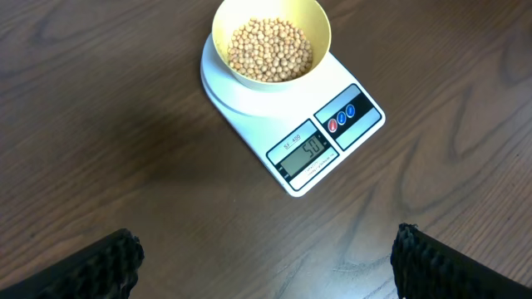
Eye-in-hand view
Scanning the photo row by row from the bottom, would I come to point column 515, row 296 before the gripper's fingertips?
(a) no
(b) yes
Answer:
(b)
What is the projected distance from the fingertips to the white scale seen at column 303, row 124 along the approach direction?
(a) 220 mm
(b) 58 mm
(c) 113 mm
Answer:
(a)
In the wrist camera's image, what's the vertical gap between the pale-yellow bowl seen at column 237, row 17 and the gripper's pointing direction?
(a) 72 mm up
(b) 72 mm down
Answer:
(a)
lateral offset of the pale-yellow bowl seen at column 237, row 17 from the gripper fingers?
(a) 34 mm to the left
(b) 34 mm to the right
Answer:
(a)
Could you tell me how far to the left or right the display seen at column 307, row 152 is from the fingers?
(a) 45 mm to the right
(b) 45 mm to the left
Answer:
(a)
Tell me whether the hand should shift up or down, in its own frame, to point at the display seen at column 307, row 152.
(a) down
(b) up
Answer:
(a)
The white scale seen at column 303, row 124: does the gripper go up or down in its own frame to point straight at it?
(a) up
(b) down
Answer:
(b)
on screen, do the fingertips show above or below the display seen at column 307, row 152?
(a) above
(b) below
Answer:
(b)
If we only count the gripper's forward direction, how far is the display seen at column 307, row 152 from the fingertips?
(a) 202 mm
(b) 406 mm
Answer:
(a)
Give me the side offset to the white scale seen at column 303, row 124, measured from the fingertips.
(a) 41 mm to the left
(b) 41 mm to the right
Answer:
(b)
